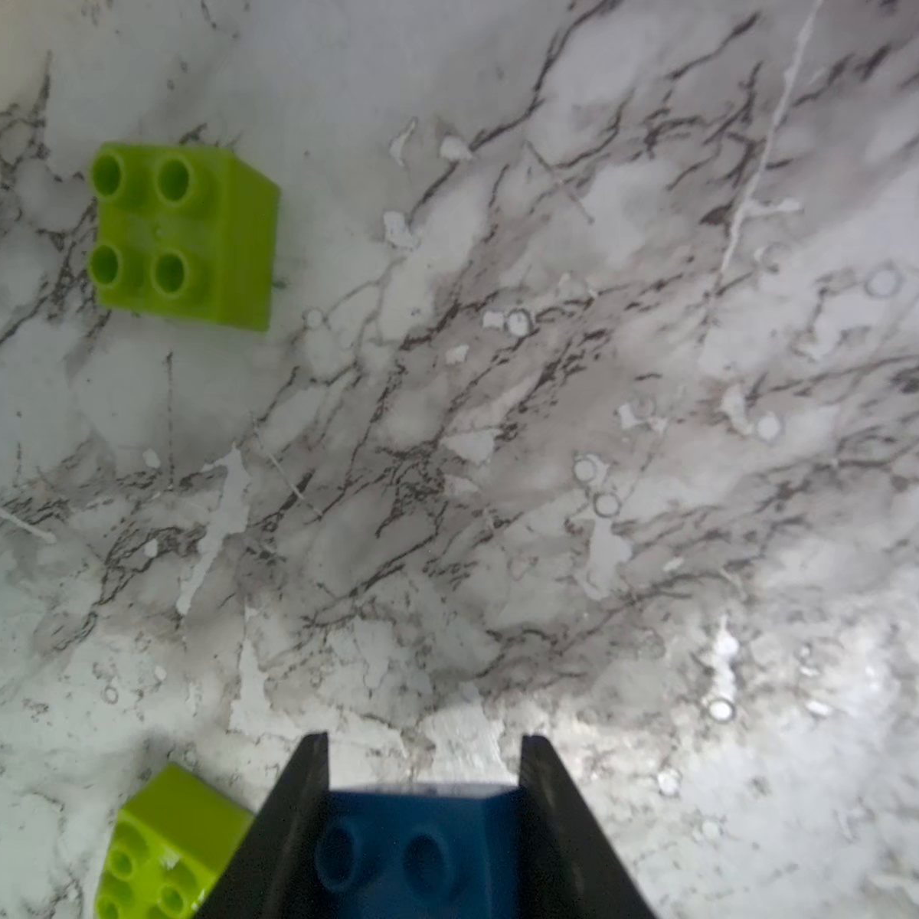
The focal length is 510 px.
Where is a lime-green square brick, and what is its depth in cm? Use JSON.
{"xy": [188, 205], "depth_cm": 9.5}
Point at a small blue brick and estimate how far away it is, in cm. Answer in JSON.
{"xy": [412, 856], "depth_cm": 7.0}
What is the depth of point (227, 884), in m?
0.06
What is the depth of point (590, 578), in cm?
10.7
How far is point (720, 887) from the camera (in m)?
0.11
